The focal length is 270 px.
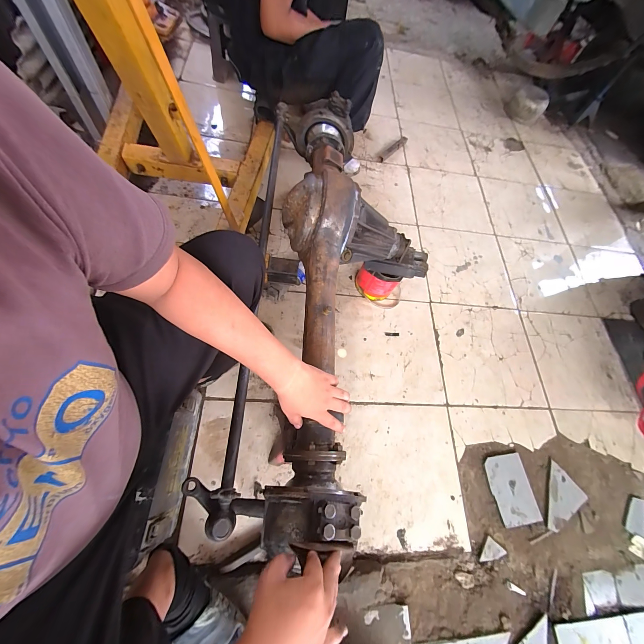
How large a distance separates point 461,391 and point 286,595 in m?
0.816

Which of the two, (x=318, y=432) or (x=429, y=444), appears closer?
(x=318, y=432)

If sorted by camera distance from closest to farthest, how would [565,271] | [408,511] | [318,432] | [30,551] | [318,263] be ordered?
[30,551], [318,432], [318,263], [408,511], [565,271]

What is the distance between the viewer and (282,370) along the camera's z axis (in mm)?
423

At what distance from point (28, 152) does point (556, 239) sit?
64.73 inches

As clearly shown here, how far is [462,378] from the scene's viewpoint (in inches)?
37.70

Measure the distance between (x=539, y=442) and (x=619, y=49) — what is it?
1.734 m

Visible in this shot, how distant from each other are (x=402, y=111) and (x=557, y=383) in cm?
151.4

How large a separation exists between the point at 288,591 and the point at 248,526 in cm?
46.2

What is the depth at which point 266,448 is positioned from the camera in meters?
0.792

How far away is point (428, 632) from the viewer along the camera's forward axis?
2.200 ft

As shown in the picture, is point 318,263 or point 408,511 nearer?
point 318,263

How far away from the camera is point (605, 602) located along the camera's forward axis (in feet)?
2.372

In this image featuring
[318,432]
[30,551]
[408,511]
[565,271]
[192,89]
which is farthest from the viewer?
[192,89]

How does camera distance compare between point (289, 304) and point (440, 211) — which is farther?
point (440, 211)

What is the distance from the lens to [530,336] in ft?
3.407

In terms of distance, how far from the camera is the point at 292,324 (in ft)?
3.176

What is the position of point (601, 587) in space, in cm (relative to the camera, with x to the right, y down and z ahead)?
(75.8, 72.0, 74.0)

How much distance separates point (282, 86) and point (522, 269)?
1.200 metres

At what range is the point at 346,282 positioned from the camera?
41.85 inches

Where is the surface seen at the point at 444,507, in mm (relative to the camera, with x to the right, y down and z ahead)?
(358, 541, 792)

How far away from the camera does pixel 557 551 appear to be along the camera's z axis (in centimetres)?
77.2

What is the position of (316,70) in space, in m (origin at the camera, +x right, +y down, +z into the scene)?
(-0.018, -0.845, 0.916)
